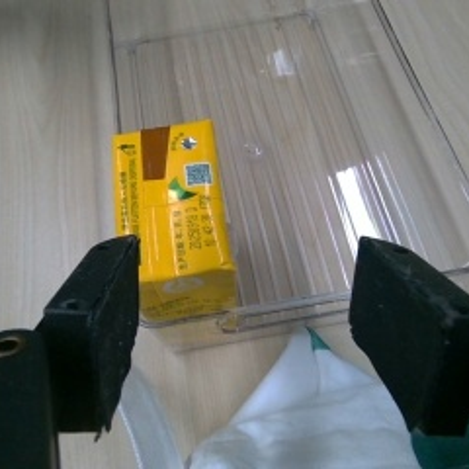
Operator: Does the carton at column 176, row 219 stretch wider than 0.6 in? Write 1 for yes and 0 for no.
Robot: 1
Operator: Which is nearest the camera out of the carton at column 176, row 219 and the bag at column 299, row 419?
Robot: The carton.
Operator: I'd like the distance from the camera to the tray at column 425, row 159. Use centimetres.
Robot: 28.2 cm.
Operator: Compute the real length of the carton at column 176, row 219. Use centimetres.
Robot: 7.7 cm.
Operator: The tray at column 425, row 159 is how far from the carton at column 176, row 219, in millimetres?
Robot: 210 mm.
